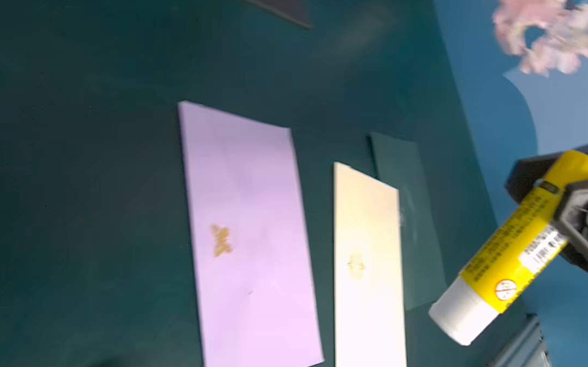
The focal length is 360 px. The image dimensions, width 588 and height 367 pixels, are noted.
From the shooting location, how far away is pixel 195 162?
31.1 cm

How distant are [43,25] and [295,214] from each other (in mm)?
221

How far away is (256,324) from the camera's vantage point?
300mm

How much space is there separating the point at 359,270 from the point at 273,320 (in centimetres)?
11.8

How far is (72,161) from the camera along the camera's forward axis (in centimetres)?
26.3

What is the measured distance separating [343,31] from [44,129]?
13.93 inches

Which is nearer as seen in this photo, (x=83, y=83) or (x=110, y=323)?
(x=110, y=323)

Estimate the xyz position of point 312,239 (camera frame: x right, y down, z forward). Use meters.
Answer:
(0.021, 0.054, 0.360)

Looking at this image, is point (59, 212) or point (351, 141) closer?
point (59, 212)

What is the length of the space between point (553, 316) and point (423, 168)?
416 mm

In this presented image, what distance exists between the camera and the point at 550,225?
13.6 centimetres

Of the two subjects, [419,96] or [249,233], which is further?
[419,96]

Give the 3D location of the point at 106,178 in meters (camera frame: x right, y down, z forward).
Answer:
(-0.123, -0.002, 0.271)

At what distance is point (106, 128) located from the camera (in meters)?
0.282

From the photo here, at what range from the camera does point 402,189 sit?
474mm

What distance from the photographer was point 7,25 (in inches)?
10.49

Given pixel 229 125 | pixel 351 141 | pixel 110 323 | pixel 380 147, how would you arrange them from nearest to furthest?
1. pixel 110 323
2. pixel 229 125
3. pixel 351 141
4. pixel 380 147

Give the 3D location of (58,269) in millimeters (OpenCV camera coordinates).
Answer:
(-137, 49, 241)

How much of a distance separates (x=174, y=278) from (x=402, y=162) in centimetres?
33.2

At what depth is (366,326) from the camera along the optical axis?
36.9 cm

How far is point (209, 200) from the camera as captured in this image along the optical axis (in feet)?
1.012

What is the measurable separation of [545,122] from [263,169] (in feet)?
1.878

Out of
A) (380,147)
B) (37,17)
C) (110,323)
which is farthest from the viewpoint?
(380,147)
